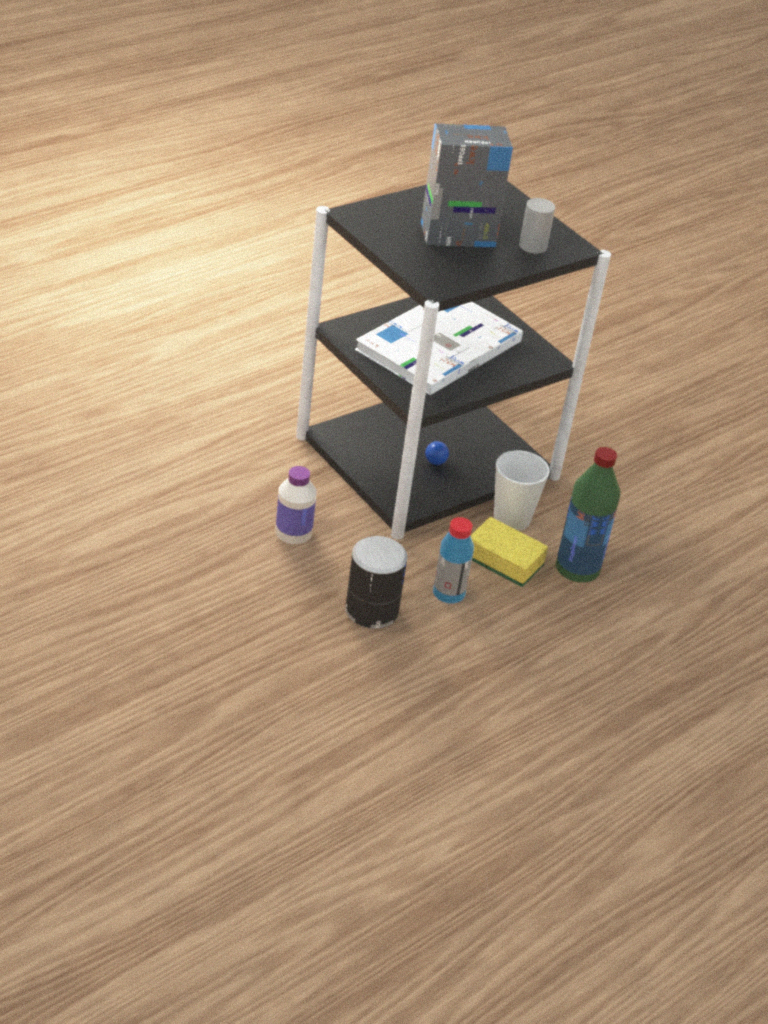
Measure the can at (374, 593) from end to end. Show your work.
Real size ≈ 12.6 cm
Opposite edges: (370, 628), (382, 537)
Size in pixels = sqrt((382 - 370)^2 + (628 - 537)^2) = 92 px
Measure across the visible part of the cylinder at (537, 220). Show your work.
Real size ≈ 7.3 cm
Opposite edges: (532, 252), (542, 199)
Size in pixels = sqrt((542 - 532)^2 + (252 - 199)^2) = 54 px
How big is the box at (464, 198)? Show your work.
Real size ≈ 16.2 cm
Opposite edges: (458, 245), (475, 125)
Size in pixels = sqrt((475 - 458)^2 + (245 - 125)^2) = 121 px
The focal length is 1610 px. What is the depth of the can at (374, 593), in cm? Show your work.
Depth = focal length * real size / size in pixels = 1610 * 12.6 / 92 = 220.5 cm
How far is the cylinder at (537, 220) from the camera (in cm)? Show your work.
Depth = focal length * real size / size in pixels = 1610 * 7.3 / 54 = 217.6 cm
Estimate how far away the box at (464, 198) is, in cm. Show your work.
Depth = focal length * real size / size in pixels = 1610 * 16.2 / 121 = 215.6 cm
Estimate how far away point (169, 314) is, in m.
2.708
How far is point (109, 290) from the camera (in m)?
2.744
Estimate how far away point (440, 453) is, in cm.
242.4
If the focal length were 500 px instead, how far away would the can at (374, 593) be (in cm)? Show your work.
Depth = focal length * real size / size in pixels = 500 * 12.6 / 92 = 68.5 cm
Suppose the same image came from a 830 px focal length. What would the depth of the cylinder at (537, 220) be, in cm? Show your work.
Depth = focal length * real size / size in pixels = 830 * 7.3 / 54 = 112.2 cm
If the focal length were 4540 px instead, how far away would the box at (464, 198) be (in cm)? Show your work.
Depth = focal length * real size / size in pixels = 4540 * 16.2 / 121 = 607.8 cm
